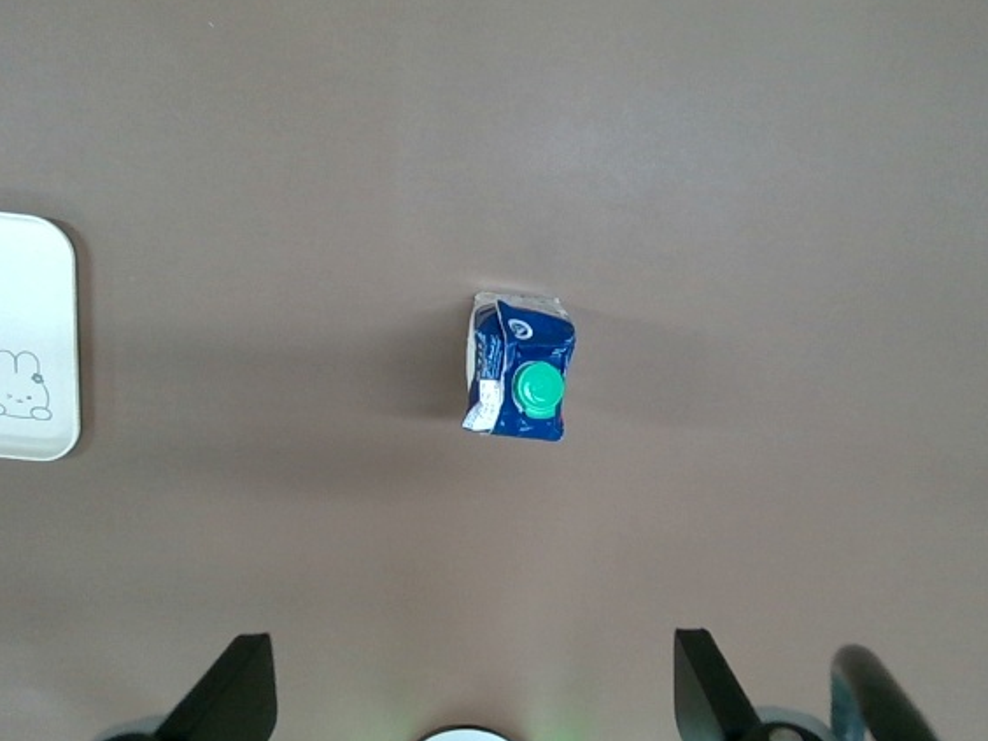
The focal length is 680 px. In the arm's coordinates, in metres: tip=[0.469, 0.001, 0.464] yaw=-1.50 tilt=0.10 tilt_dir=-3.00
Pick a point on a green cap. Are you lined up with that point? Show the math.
Green cap: at (540, 384)
Where the gripper would land: (493, 397)
Offset right in the picture ≈ 0.030 m
Offset up in the picture ≈ 0.007 m
Picture right, in the arm's axes = (cos(yaw), sin(yaw)) = (cos(-1.50), sin(-1.50)) = (0.071, -0.997)
Picture up, in the arm's axes = (-sin(yaw), cos(yaw)) = (0.997, 0.071)
Move = offset right * picture right + offset up * picture up = 0.030 * (0.071, -0.997) + 0.007 * (0.997, 0.071) = (0.009, -0.029) m
Goal = tip + move = (0.469, 0.001) + (0.009, -0.029) = (0.478, -0.028) m
Length of the move = sqrt(0.009^2 + (-0.029)^2) = 0.030 m
Lined up (within 0.02 m)? 0.030 >= 0.02, so no
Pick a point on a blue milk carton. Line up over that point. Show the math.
Blue milk carton: at (521, 335)
Where the gripper would land: (493, 397)
Offset right in the picture ≈ 0.019 m
Offset up in the picture ≈ 0.037 m
Picture right, in the arm's axes = (cos(yaw), sin(yaw)) = (cos(-1.50), sin(-1.50)) = (0.071, -0.997)
Picture up, in the arm's axes = (-sin(yaw), cos(yaw)) = (0.997, 0.071)
Move = offset right * picture right + offset up * picture up = 0.019 * (0.071, -0.997) + 0.037 * (0.997, 0.071) = (0.038, -0.016) m
Goal = tip + move = (0.469, 0.001) + (0.038, -0.016) = (0.507, -0.015) m
Length of the move = sqrt(0.038^2 + (-0.016)^2) = 0.041 m
Lined up to begin with (within 0.02 m)? 0.041 >= 0.02, so no
